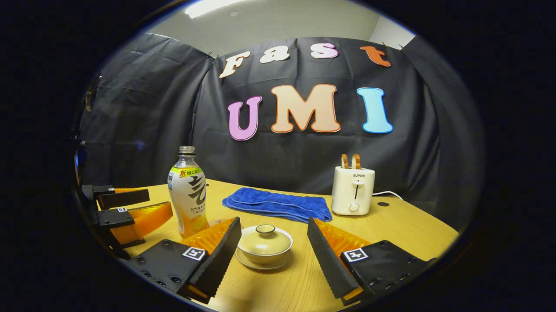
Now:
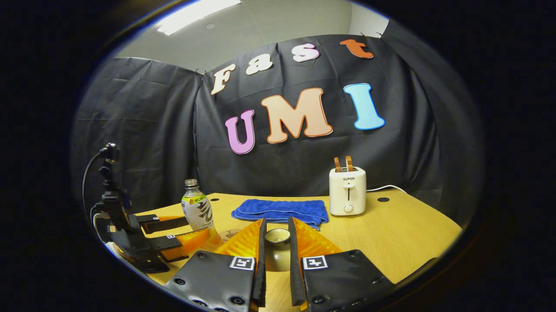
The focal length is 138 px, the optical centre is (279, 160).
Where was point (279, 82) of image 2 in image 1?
[292, 74]
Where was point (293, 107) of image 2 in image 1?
[304, 100]
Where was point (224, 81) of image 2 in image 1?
[235, 66]
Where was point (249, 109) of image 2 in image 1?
[257, 96]
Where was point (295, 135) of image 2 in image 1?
[301, 127]
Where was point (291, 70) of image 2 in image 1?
[307, 65]
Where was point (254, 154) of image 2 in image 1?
[254, 142]
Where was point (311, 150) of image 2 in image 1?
[315, 145]
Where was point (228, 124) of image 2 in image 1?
[231, 108]
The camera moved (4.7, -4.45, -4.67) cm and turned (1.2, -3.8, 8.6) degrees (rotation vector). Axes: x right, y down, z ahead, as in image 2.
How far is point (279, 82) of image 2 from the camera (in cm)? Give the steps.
In image 1: (292, 74)
Lens distortion: too large to triangulate
Estimated depth ≈ 82.0 cm
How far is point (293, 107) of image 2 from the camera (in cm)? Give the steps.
In image 1: (304, 100)
Lens distortion: too large to triangulate
Estimated depth ≈ 77.1 cm
